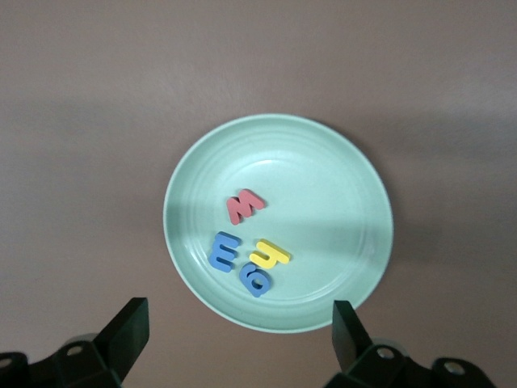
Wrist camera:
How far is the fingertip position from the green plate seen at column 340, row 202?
0.148 metres.
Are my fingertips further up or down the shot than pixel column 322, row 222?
The fingertips are further down in the shot.
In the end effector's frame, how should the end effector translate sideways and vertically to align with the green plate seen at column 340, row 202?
It's 0.080 metres to the right and 0.048 metres up in the gripper's frame.
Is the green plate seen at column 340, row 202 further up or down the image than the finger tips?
The green plate seen at column 340, row 202 is further up in the image.
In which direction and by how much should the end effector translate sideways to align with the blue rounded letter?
Estimate: 0.005 metres to the right.
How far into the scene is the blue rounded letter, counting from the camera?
0.310 metres or so.
